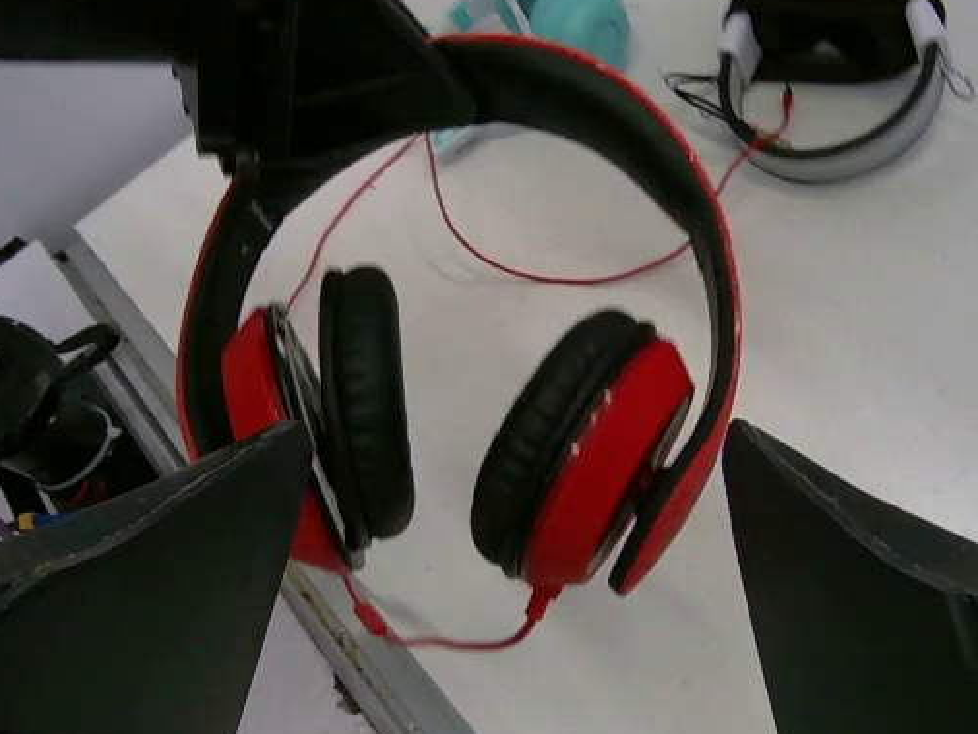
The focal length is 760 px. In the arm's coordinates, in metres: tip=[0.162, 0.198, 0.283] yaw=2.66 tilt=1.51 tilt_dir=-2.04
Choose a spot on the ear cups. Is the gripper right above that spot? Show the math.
Ear cups: at (595, 440)
Spot straight below the gripper: (684, 707)
Gap right in the image ≈ 0.006 m (measured parallel to the ground, though from here the point appears left of the landing spot)
Gap up in the image ≈ 0.026 m
Image right, in the arm's axes = (cos(yaw), sin(yaw)) = (cos(2.66), sin(2.66)) = (-0.886, 0.463)
Image up, in the arm's axes = (-sin(yaw), cos(yaw)) = (-0.463, -0.886)
Move = gap right × image right + gap up × image up = 0.006 × (-0.886, 0.463) + 0.026 × (-0.463, -0.886) = (-0.017, -0.020) m
Target = tip + move = (0.162, 0.198) + (-0.017, -0.020) = (0.145, 0.178) m
Distance to move = √((-0.017)² + (-0.020)²) = 0.026 m
Lined up (within 0.02 m)? 0.026 ≥ 0.02, so no
